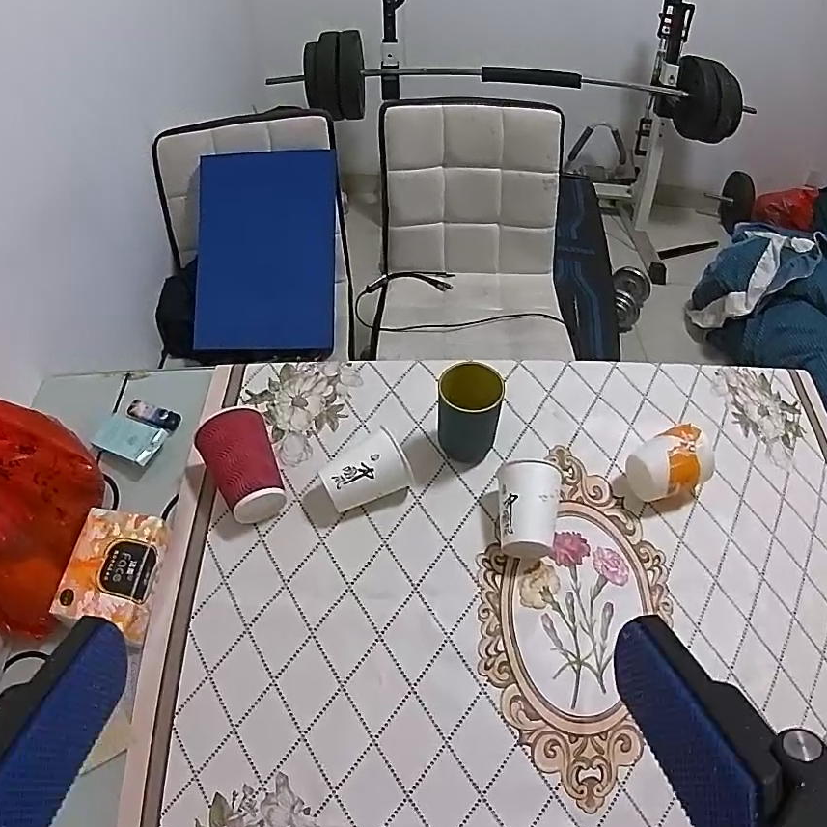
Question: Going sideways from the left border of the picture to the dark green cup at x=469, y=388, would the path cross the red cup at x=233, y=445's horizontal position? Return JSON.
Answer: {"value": "yes"}

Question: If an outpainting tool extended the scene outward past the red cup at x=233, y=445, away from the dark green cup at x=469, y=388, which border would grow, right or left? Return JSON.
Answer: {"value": "left"}

